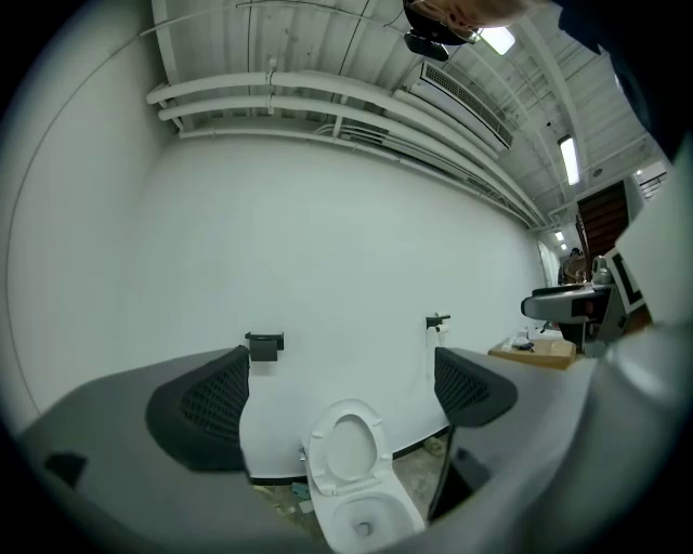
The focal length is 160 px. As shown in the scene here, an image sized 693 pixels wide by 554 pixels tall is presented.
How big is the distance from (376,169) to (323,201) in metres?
0.62

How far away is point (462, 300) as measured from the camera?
4.069ft

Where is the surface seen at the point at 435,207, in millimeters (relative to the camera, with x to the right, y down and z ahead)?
(870, -645, 1374)

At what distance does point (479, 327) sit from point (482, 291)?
366mm

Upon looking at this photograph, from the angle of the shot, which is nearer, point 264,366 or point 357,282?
point 264,366

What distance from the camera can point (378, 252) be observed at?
3.512ft

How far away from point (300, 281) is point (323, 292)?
141mm

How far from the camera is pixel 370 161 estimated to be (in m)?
1.24

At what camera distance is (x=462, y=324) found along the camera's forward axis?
3.910ft

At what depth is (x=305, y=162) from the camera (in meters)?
1.05

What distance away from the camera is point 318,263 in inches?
36.82

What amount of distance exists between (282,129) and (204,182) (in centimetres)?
73.3

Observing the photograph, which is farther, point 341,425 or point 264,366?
point 264,366

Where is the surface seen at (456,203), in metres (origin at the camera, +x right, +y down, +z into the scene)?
(1.237, -0.784, 1.516)

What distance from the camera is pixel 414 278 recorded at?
3.666ft

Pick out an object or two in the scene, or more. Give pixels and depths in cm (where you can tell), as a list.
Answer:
- paper holder [437,321]: 102.7 cm
- bowl [363,525]
- black bracket [264,344]: 67.3 cm
- raised seat [350,448]

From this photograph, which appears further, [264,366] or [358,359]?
[358,359]

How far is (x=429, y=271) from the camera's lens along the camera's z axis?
46.40 inches
